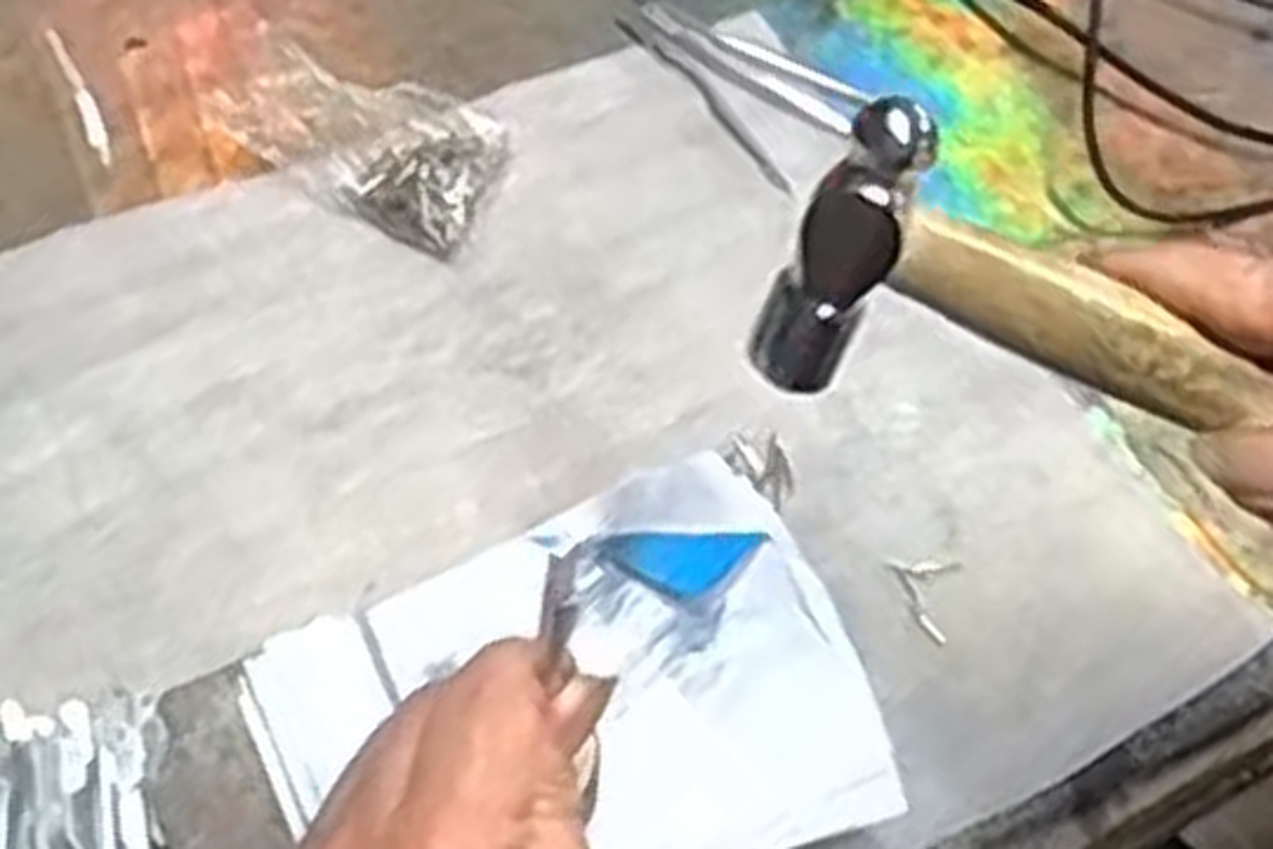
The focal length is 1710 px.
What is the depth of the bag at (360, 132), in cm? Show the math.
Edges: (212, 92), (477, 225)
Physical span ≈ 10.1 cm
Span in the image = √((477 - 212)² + (225 - 92)²) = 297 px
Distance = focal length · physical span / span in the image = 1710 · 10.1 / 297 = 58.2 cm
